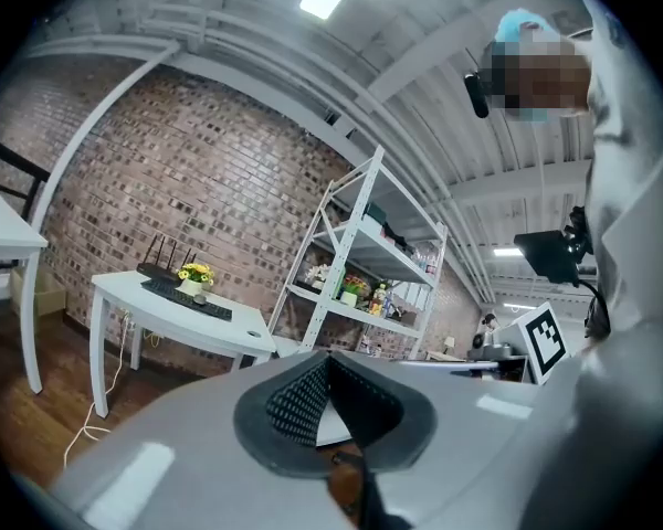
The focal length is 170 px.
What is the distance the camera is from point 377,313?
1.010 m

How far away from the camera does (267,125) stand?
1.151 metres

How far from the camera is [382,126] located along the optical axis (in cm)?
135.8

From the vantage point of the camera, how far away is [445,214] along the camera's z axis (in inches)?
79.29

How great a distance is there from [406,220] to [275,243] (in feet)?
3.555

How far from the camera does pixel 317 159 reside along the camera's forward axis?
55.53 inches

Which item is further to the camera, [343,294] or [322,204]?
[322,204]

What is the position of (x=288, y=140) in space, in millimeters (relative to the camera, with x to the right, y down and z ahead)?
(-371, -1107, 1256)

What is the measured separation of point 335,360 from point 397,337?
7.542 ft

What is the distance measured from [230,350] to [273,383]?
75.8cm

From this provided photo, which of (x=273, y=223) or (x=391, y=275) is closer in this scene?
(x=273, y=223)

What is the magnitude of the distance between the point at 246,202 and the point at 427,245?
2.378 metres

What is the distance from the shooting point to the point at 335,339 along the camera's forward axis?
1.516 m

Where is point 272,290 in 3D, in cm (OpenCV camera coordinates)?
(-45.1, 19.8, 121.5)

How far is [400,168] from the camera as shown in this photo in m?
1.638

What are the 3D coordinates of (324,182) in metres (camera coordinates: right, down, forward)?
(-0.064, -0.761, 1.446)

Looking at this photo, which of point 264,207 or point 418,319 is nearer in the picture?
point 264,207

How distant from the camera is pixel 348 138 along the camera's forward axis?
161.3 cm

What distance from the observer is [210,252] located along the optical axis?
0.984m

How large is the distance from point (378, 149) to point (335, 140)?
2.805 feet

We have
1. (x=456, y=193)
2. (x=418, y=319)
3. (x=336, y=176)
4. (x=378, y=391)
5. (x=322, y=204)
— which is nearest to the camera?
(x=378, y=391)

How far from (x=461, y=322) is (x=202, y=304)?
5053 mm

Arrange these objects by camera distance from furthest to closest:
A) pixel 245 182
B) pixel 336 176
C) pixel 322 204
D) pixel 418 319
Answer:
pixel 418 319, pixel 336 176, pixel 322 204, pixel 245 182
